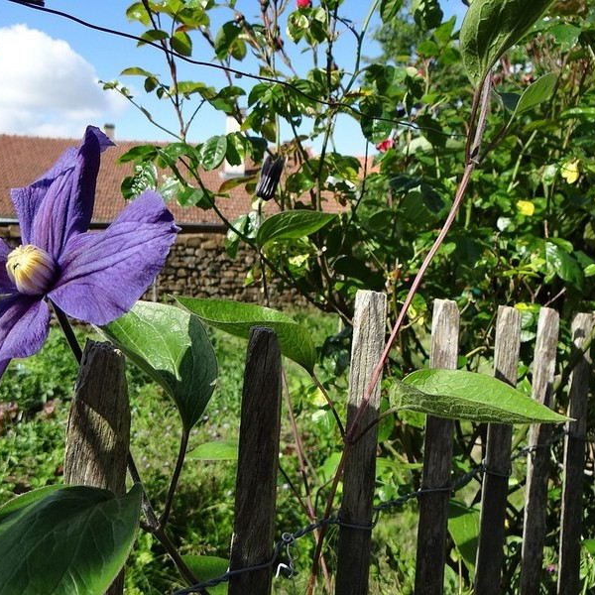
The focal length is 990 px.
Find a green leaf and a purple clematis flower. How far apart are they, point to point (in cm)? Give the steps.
Green leaf: at (467, 398), depth ≈ 36.8 cm
Purple clematis flower: at (15, 275), depth ≈ 35.3 cm
Offset in the image plane ≈ 17.1 cm
Depth offset = 36.8 - 35.3 = 1.5 cm
Total distance = √(offset in the image plane² + depth offset²) = √(17.1² + 1.5²) = 17.2 cm
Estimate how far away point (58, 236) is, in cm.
35.7
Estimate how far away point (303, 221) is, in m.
0.387
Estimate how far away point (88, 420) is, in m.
0.367
